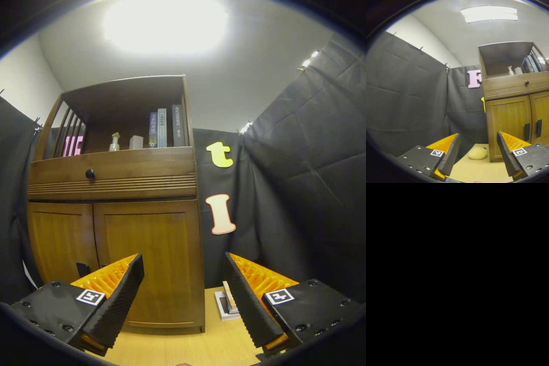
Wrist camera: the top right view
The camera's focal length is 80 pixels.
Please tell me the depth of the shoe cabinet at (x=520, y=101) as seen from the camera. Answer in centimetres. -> 33.6
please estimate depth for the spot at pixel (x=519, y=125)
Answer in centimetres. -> 30.4
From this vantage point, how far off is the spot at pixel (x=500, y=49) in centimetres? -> 61.5
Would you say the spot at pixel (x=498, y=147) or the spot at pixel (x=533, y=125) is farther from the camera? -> spot at pixel (x=498, y=147)
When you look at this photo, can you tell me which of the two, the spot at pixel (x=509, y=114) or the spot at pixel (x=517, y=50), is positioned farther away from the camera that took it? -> spot at pixel (x=517, y=50)
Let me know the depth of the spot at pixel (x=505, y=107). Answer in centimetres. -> 37.2
